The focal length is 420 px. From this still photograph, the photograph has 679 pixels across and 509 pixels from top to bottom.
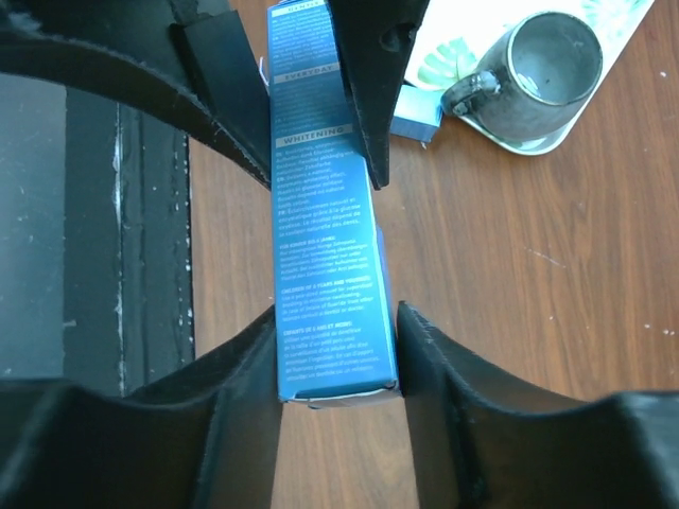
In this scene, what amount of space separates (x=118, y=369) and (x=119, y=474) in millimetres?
372

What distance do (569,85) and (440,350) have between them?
1.208ft

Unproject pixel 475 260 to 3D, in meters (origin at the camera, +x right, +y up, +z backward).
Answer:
(0.123, 0.001, -0.402)

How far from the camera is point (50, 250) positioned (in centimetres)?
37.1

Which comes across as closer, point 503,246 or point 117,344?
point 117,344

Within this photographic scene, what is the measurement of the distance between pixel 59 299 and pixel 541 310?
444 millimetres

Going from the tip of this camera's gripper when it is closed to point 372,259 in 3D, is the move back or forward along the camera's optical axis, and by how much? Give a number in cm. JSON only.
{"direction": "back", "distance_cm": 2.5}

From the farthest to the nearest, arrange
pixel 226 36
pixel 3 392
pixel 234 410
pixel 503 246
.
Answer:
pixel 503 246, pixel 226 36, pixel 234 410, pixel 3 392

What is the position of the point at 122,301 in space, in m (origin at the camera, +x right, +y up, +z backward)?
(-0.202, -0.036, -0.371)

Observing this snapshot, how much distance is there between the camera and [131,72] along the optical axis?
0.09 meters

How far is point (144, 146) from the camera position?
391 millimetres

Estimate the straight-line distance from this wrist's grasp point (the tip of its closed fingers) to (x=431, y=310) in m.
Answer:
0.26

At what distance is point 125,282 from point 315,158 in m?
0.30

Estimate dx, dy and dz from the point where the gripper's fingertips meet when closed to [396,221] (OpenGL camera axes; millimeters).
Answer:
(48, 56, -252)

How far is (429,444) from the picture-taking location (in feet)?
0.32

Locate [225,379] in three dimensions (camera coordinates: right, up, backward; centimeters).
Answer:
(-2.4, -2.3, -8.1)

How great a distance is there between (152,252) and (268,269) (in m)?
0.11

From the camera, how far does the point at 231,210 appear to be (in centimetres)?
39.3

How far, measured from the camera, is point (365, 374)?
0.11 meters

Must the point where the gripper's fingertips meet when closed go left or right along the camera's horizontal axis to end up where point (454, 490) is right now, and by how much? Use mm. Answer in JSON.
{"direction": "right", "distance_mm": 21}

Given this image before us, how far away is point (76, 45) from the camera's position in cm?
7.1

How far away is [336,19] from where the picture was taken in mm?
82

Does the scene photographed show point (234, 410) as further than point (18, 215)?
No

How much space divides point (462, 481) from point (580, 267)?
398 millimetres

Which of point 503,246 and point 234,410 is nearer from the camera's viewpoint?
point 234,410

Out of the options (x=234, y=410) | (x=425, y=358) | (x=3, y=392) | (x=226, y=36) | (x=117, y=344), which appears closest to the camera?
(x=3, y=392)

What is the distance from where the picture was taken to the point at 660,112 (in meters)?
0.43
